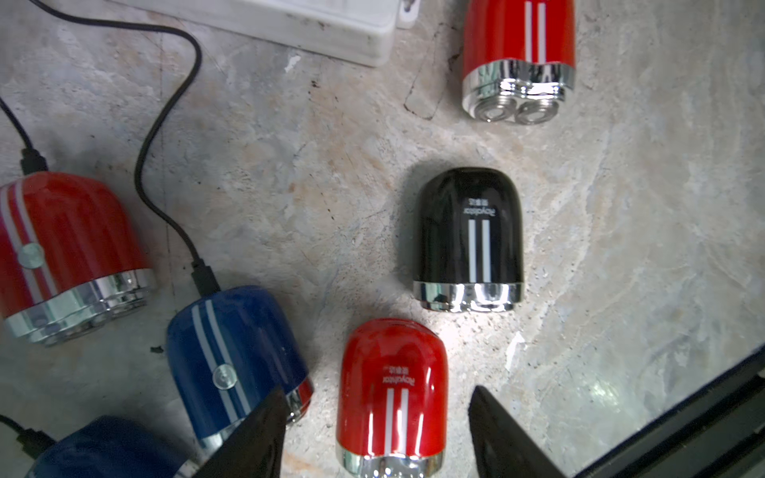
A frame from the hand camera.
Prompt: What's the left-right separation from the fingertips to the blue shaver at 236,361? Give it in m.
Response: I'd say 0.06 m left.

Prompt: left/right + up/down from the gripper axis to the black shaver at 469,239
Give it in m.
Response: It's 0.04 m right and 0.03 m up in the gripper's frame.

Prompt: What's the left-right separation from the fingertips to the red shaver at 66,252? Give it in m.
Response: I'd say 0.13 m left.

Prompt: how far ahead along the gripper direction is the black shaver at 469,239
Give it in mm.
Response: 51 mm forward.

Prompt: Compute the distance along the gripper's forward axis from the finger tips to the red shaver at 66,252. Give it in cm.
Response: Roughly 4 cm.

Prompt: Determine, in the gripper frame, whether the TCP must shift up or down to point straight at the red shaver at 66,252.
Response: In the gripper frame, pointing straight at the red shaver at 66,252 requires the gripper to move up.

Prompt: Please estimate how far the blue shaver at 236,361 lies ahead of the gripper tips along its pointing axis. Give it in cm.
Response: Close to 2 cm.

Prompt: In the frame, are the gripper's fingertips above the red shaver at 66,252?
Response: No.

